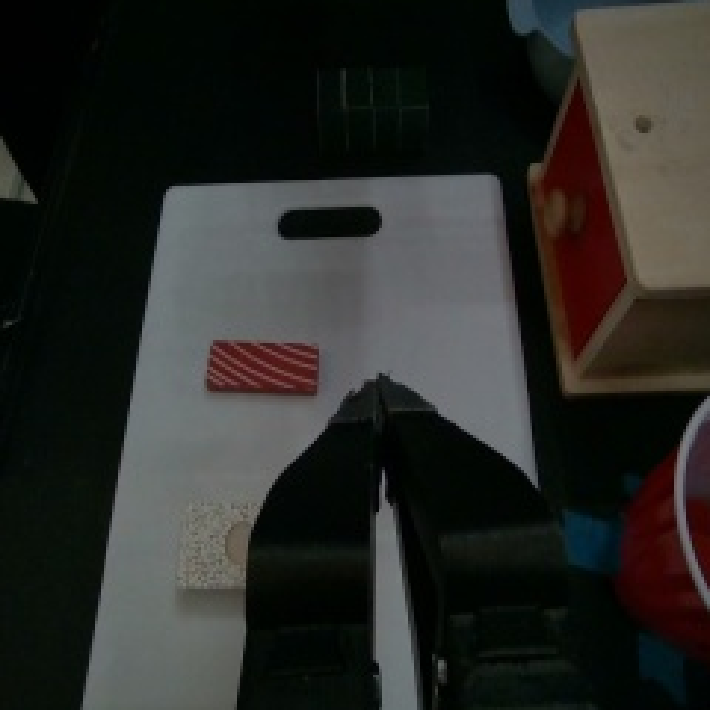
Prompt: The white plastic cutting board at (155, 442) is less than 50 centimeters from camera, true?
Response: Yes

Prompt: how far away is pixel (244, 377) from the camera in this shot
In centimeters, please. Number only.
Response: 31

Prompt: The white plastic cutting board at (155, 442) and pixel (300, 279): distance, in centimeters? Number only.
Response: 13

